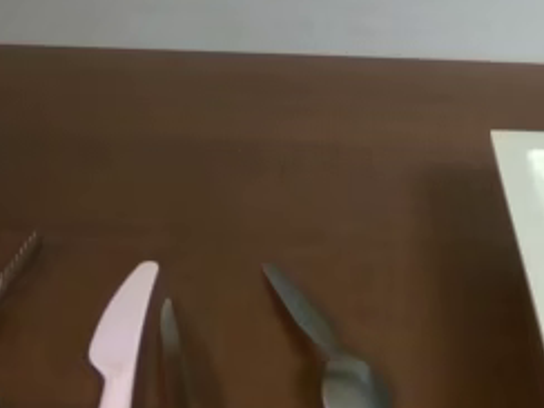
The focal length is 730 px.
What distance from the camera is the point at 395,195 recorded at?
0.437 metres

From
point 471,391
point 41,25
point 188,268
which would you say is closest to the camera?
point 471,391

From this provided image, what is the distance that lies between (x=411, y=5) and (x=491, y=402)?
0.368 m

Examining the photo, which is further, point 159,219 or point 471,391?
point 159,219

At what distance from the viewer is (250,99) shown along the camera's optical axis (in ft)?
1.809

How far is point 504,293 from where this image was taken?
1.181 feet

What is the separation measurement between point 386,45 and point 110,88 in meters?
0.227

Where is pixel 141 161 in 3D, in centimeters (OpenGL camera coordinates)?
(-8.3, 2.8, -48.3)

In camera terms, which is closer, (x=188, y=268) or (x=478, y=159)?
(x=188, y=268)

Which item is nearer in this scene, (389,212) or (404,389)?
(404,389)

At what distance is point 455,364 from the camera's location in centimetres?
32.3

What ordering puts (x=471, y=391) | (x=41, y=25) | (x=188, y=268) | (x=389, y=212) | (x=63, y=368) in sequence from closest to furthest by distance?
1. (x=471, y=391)
2. (x=63, y=368)
3. (x=188, y=268)
4. (x=389, y=212)
5. (x=41, y=25)

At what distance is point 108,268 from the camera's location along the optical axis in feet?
1.290

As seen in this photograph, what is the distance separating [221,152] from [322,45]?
175 millimetres

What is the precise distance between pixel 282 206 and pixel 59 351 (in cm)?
15.0

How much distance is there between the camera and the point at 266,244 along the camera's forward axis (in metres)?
0.404

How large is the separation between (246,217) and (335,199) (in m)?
0.055

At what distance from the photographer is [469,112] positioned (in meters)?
0.520

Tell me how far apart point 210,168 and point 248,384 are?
0.598 feet

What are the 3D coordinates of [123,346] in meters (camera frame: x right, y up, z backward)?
(-0.066, -0.064, -0.344)

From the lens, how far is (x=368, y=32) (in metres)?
0.595

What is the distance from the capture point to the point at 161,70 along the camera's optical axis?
1.968 feet

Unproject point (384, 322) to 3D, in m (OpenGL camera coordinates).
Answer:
(0.055, -0.057, -0.349)
